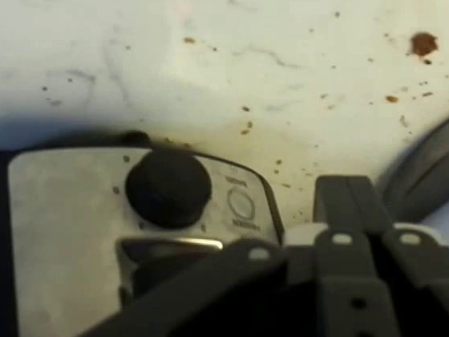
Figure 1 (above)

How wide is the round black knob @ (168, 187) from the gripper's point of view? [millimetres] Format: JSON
{"answer_mm": 28}
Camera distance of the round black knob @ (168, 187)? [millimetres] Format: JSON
{"answer_mm": 195}
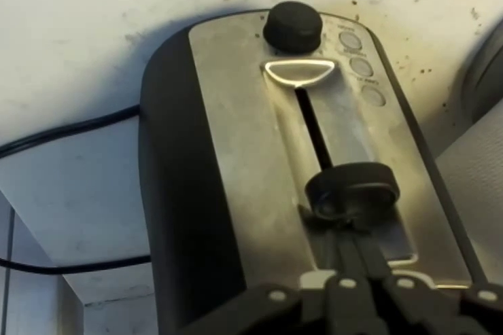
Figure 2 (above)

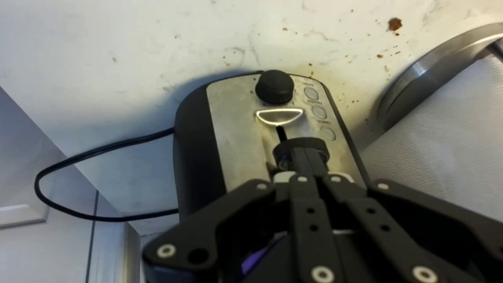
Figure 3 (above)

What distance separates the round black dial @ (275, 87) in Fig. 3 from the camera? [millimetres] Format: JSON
{"answer_mm": 214}
